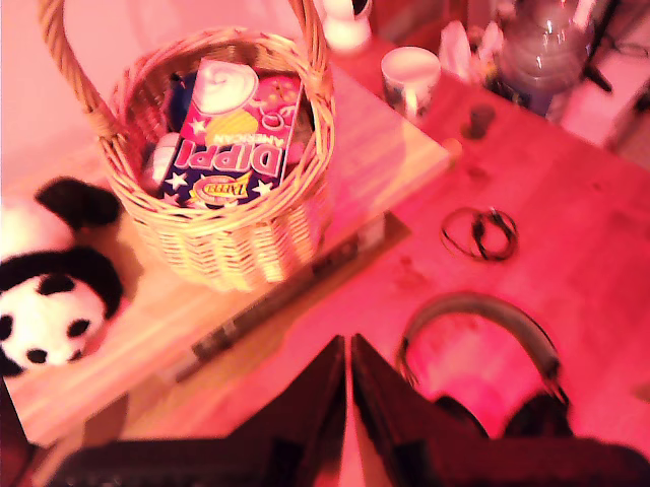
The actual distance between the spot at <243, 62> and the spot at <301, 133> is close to 12.3cm.
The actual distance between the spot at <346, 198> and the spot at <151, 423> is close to 30.6cm.
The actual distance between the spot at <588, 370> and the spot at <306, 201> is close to 37.0cm.
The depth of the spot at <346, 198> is 46.0cm.
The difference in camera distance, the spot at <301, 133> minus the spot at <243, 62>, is -6.8cm.
